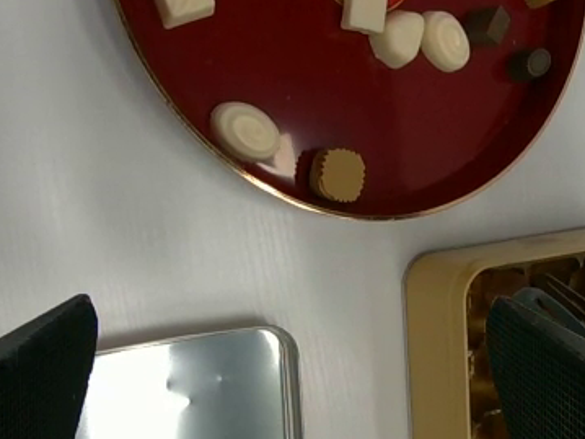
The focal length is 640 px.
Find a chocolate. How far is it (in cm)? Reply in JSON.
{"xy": [486, 25], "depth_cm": 37.4}
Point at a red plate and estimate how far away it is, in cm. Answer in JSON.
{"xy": [435, 133], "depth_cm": 38.8}
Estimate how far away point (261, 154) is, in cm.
33.2
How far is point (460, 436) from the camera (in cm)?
35.7
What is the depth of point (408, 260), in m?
0.392
